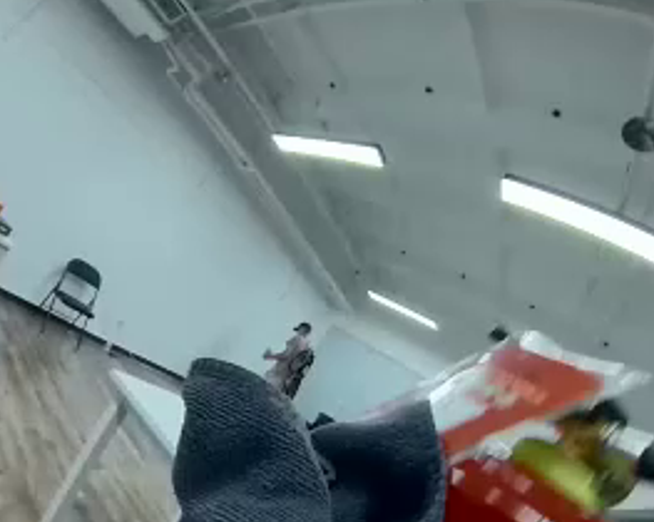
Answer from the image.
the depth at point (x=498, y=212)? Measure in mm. 3985
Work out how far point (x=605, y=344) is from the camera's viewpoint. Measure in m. 4.235
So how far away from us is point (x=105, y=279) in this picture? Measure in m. 3.957
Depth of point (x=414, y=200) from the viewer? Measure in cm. 481.3
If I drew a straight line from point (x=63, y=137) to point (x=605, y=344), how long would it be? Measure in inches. 257.1
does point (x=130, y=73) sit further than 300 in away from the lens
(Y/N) N.
